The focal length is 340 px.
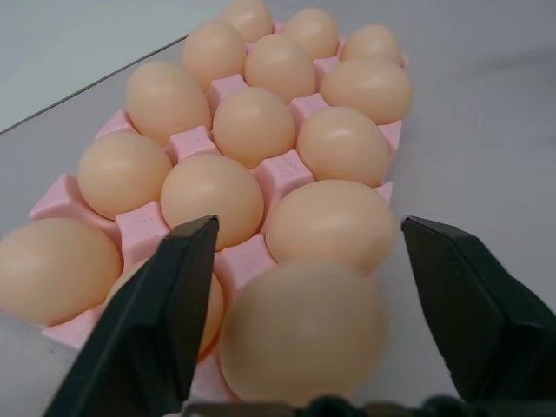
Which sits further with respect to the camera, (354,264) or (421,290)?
(354,264)

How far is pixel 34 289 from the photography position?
0.11 meters

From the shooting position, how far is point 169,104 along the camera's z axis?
160mm

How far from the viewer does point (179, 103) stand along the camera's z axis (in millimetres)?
161

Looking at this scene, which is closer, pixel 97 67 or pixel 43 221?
pixel 43 221

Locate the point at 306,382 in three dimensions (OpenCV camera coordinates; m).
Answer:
(0.007, 0.042, 0.083)

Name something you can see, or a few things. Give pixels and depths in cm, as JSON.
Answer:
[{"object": "egg", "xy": [302, 341], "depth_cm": 8.4}]

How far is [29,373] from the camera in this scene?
12.9 cm

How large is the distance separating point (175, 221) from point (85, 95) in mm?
157

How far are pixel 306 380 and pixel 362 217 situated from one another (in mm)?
60

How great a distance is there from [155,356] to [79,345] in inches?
2.42

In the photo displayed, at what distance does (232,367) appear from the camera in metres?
0.09

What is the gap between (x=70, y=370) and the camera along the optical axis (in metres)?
0.06

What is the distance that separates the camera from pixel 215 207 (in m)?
0.13

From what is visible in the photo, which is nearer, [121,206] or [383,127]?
[121,206]

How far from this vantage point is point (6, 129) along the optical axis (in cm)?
20.2

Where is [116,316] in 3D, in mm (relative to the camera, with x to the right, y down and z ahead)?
(-29, 20, 62)

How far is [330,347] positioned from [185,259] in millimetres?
42
